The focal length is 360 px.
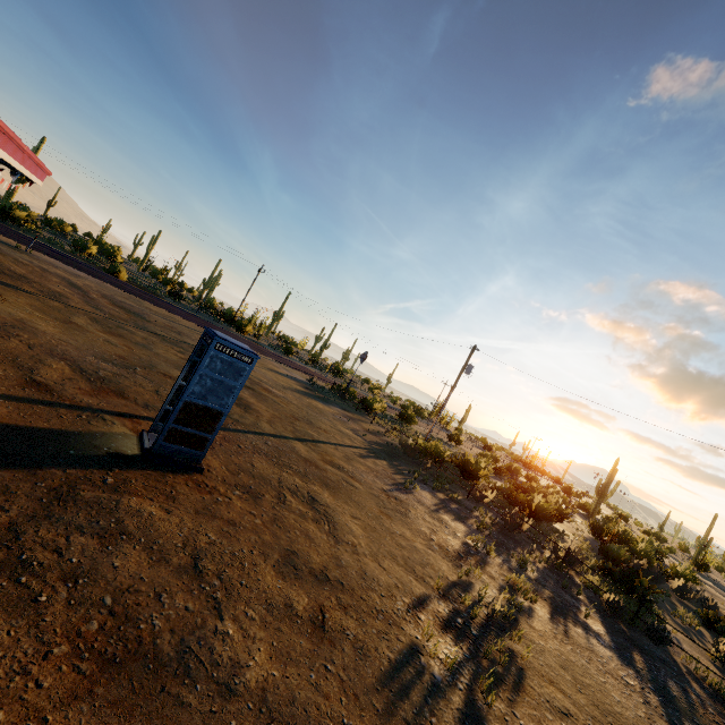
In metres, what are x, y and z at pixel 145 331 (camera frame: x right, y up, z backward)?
(-10.88, 1.56, -18.19)

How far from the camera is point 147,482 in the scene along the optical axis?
626 centimetres

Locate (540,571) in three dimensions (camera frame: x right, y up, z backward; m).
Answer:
(6.59, -7.73, -13.40)

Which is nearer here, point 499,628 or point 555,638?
point 499,628

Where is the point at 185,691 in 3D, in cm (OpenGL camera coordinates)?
(-168, -312, -344)

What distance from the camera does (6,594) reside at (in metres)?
3.44

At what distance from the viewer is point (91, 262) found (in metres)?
33.0

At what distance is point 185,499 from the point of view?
6.36m

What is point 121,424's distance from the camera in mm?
7781

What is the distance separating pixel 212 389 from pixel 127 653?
445 centimetres

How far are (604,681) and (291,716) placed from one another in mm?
7950

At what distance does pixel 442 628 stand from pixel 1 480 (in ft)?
23.9

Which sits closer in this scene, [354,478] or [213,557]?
[213,557]

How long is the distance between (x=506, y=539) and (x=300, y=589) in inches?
497

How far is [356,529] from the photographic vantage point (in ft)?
28.8

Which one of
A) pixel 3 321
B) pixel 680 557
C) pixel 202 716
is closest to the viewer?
pixel 202 716

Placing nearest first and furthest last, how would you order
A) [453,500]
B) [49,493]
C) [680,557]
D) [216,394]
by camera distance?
[49,493]
[216,394]
[453,500]
[680,557]

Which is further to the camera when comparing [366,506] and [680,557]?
[680,557]

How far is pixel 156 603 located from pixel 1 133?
1351 cm

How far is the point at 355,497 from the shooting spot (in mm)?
10938

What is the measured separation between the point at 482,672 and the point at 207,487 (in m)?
5.79

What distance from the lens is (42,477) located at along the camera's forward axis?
5.10 meters

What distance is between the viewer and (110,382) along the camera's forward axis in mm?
9727
